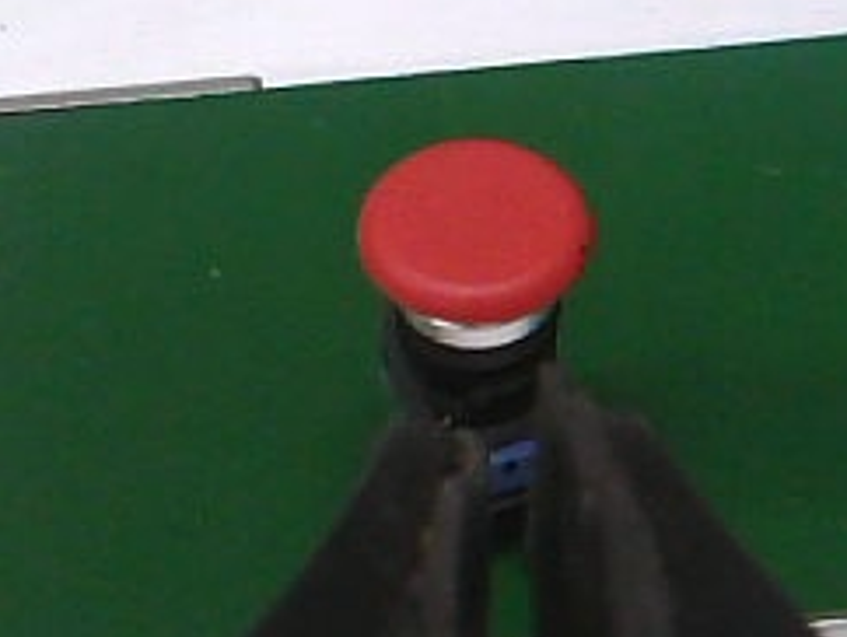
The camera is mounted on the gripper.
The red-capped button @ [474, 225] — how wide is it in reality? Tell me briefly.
From the image, the width of the red-capped button @ [474, 225] is estimated at 4.1 cm.
